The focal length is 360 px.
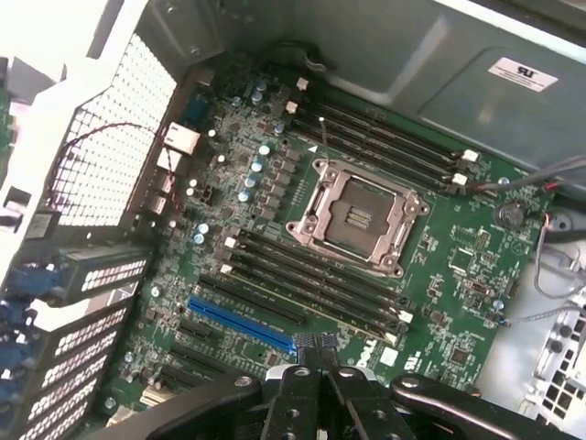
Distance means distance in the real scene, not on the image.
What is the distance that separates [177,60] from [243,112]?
0.235 feet

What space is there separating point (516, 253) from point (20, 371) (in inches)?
13.85

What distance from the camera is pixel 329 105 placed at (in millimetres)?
295

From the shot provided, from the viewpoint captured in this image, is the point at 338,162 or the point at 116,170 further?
the point at 338,162

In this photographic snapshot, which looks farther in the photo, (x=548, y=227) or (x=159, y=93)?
(x=548, y=227)

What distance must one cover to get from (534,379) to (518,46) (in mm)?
282

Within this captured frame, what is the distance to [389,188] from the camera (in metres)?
0.296

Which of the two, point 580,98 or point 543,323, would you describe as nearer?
point 580,98

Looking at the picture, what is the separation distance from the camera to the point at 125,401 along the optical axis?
298 mm

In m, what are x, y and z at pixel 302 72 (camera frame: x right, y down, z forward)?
(0.009, -0.125, 0.296)

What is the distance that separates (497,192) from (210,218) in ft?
0.785

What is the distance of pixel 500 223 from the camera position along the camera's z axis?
294 millimetres

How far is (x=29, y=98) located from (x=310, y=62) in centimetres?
23.7

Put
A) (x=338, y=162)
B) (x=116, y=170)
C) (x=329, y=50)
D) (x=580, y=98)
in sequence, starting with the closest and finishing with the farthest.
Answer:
(x=580, y=98) < (x=116, y=170) < (x=329, y=50) < (x=338, y=162)

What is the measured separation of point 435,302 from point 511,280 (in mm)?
66

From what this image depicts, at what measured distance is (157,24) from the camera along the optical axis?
19.5 cm

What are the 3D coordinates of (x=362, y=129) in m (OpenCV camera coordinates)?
(0.057, -0.077, 0.293)

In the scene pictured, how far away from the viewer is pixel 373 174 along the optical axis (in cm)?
29.5

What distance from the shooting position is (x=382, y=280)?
11.67 inches

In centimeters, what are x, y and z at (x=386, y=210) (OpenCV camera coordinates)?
(7.7, -1.2, 29.4)

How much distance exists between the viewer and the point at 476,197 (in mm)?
297

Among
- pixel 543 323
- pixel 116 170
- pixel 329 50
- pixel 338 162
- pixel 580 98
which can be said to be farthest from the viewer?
pixel 543 323

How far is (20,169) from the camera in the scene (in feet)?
0.487
